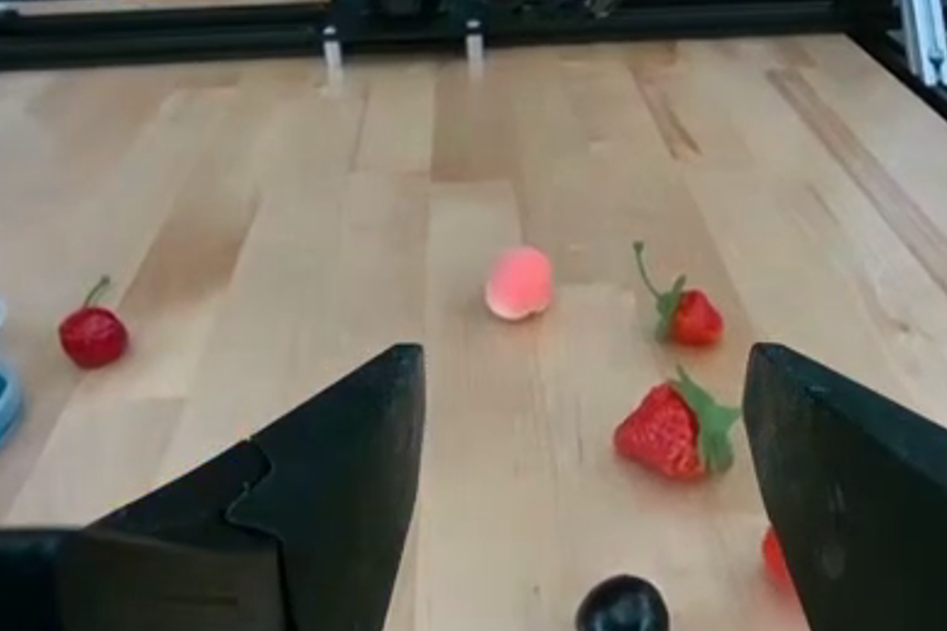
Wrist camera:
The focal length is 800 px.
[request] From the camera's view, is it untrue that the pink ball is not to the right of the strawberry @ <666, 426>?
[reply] no
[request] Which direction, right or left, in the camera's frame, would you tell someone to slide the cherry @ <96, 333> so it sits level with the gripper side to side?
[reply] right
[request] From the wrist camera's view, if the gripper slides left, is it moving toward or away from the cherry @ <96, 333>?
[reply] toward
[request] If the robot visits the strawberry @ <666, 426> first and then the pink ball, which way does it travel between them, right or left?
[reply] left
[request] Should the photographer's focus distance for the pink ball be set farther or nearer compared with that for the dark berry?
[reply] farther
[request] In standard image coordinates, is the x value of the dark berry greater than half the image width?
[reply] yes
